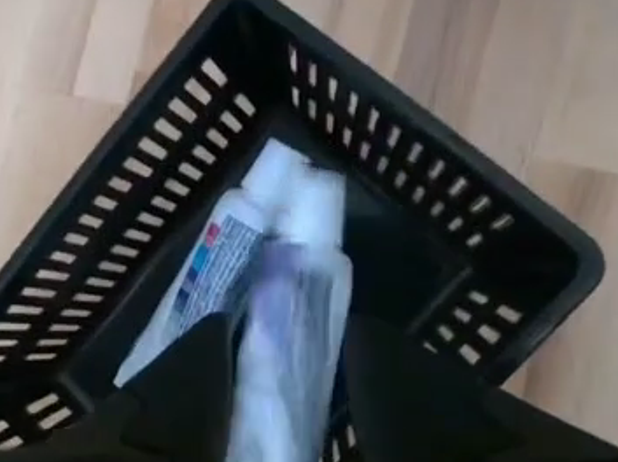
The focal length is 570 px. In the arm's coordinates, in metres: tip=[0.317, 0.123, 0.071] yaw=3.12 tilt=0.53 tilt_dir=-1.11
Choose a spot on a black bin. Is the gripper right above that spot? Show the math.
Black bin: at (477, 266)
Going straight down, the gripper lands at: (336, 330)
Error right in the picture ≈ 0.043 m
Error up in the picture ≈ 0.019 m
Picture right, in the arm's axes = (cos(yaw), sin(yaw)) = (cos(3.12), sin(3.12)) = (-1.000, 0.022)
Picture up, in the arm's axes = (-sin(yaw), cos(yaw)) = (-0.022, -1.000)
Move = error right × picture right + error up × picture up = 0.043 × (-1.000, 0.022) + 0.019 × (-0.022, -1.000) = (-0.043, -0.018) m
New position = tip + move = (0.317, 0.123) + (-0.043, -0.018) = (0.274, 0.105) m
Distance to move = √((-0.043)² + (-0.018)²) = 0.047 m
Lined up (within 0.02 m)? 0.047 ≥ 0.02, so no
